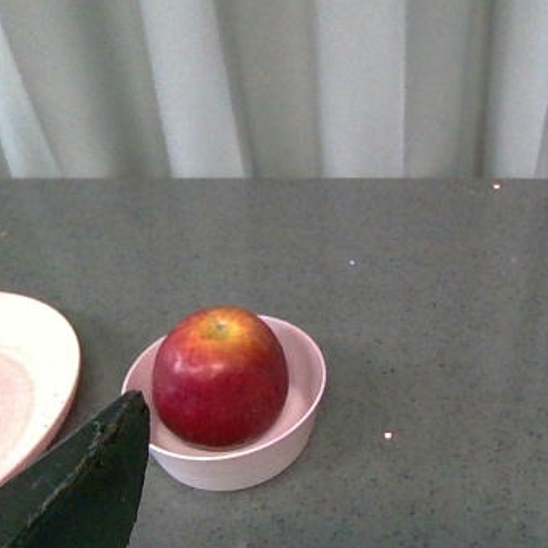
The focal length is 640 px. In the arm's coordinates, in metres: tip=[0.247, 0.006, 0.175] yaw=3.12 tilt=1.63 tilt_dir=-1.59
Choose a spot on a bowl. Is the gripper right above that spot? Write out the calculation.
Bowl: pixel (248, 465)
Where the gripper would land: below the picture
Offset right in the picture ~ -0.077 m
Offset up in the picture ~ 0.185 m
Picture right, in the arm's axes = (cos(yaw), sin(yaw)) = (cos(3.12), sin(3.12)) = (-1.000, 0.022)
Picture up, in the arm's axes = (-sin(yaw), cos(yaw)) = (-0.022, -1.000)
Move = offset right * picture right + offset up * picture up = -0.077 * (-1.000, 0.022) + 0.185 * (-0.022, -1.000) = (0.073, -0.187) m
New position = tip + move = (0.247, 0.006) + (0.073, -0.187) = (0.320, -0.181) m
Distance to move = sqrt(0.073**2 + (-0.187)**2) = 0.201 m
Lined up (within 0.02 m)? 0.201 >= 0.02, so no
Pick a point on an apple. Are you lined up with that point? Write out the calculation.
Apple: pixel (219, 366)
Where the gripper would land: below the picture
Offset right in the picture ~ -0.089 m
Offset up in the picture ~ 0.202 m
Picture right, in the arm's axes = (cos(yaw), sin(yaw)) = (cos(3.12), sin(3.12)) = (-1.000, 0.022)
Picture up, in the arm's axes = (-sin(yaw), cos(yaw)) = (-0.022, -1.000)
Move = offset right * picture right + offset up * picture up = -0.089 * (-1.000, 0.022) + 0.202 * (-0.022, -1.000) = (0.085, -0.204) m
New position = tip + move = (0.247, 0.006) + (0.085, -0.204) = (0.332, -0.198) m
Distance to move = sqrt(0.085**2 + (-0.204)**2) = 0.221 m
Lined up (within 0.02 m)? 0.221 >= 0.02, so no
